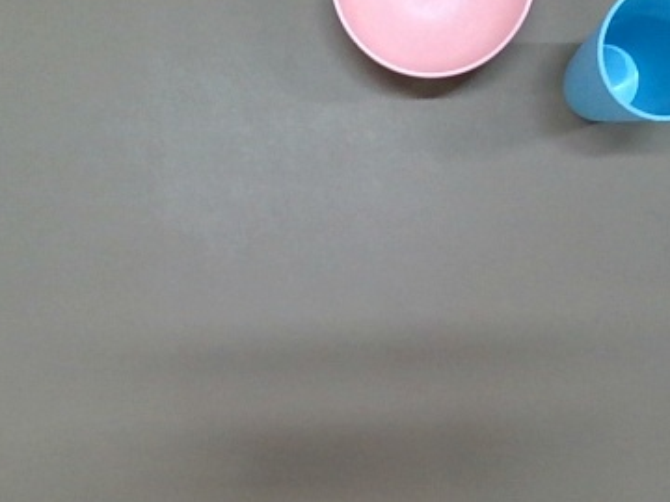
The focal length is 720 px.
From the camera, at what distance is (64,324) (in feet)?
1.795

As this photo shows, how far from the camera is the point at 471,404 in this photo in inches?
21.83

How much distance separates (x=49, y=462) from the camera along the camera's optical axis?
1.808 ft

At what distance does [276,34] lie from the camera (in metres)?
0.542

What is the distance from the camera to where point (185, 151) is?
1.785 ft

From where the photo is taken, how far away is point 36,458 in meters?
0.551

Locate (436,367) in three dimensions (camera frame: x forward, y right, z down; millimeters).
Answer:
(553, 78, 90)

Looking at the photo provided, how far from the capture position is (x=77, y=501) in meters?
0.552

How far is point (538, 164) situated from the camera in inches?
21.60

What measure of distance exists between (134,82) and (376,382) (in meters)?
0.290

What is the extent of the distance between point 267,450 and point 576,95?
34.6 cm

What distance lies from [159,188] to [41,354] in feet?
0.523

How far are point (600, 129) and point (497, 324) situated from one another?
0.162 metres

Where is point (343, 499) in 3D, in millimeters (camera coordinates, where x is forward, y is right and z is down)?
(556, 7, 197)

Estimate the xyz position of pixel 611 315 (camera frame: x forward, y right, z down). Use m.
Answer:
(0.554, 0.210, 0.050)

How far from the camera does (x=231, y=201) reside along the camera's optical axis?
54.6 centimetres

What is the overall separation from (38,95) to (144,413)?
10.04 inches

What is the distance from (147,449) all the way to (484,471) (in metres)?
0.266
